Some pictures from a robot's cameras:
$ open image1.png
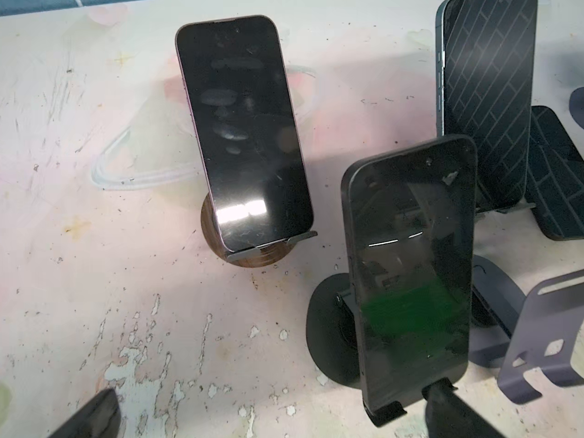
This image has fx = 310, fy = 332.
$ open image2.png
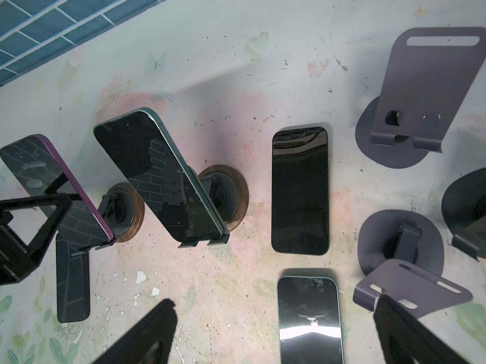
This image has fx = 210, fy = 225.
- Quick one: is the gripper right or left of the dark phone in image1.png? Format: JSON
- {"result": "left"}
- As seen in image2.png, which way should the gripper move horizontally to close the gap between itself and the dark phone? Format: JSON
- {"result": "left"}
